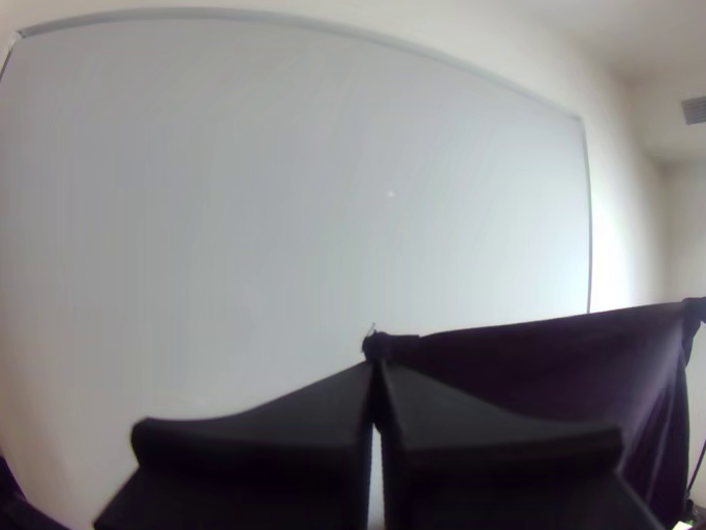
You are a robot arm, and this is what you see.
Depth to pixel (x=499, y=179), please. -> 89.0cm
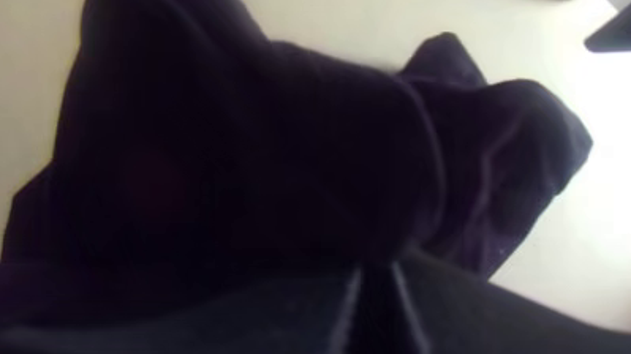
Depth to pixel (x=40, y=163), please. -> 30.2cm
